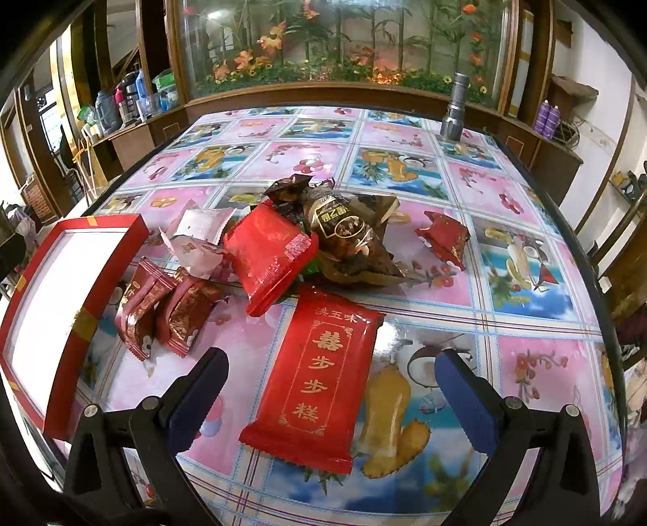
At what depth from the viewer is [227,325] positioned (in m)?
0.167

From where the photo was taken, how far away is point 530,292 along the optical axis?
18.2cm

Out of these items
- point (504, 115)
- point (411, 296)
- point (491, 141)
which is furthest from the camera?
point (504, 115)

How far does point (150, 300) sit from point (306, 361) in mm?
125

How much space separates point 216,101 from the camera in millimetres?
1007

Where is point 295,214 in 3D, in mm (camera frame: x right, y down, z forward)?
(-31, -57, 213)

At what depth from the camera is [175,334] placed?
14.8cm

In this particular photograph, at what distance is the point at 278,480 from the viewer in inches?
4.09

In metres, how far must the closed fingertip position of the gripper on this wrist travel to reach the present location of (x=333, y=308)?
0.036

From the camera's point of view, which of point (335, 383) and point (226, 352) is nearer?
point (335, 383)

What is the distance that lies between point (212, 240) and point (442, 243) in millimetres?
205

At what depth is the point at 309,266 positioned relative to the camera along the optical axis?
16.6 centimetres

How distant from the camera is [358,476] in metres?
0.106

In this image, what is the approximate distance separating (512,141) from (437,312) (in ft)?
4.702

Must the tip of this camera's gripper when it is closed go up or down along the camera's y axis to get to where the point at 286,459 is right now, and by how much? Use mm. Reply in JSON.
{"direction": "down", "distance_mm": 60}

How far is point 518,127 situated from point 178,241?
153.7cm

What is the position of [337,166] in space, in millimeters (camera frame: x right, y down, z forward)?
(9, -148, 306)

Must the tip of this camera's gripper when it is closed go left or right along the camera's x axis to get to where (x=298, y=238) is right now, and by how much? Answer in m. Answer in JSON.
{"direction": "left", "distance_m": 0.020}

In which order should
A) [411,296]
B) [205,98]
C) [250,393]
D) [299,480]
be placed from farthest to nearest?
[205,98], [411,296], [250,393], [299,480]

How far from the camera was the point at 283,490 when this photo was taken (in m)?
0.100

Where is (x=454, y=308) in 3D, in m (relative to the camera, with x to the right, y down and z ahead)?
(0.097, 0.023, 0.176)

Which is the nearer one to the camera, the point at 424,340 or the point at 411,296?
the point at 424,340

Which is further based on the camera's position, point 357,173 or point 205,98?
point 205,98

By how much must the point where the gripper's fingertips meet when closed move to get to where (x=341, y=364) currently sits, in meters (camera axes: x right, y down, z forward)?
(0.005, 0.013, 0.007)

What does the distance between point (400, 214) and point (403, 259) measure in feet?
0.206

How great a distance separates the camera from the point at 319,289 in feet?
0.576

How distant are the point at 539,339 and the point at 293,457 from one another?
20.9cm
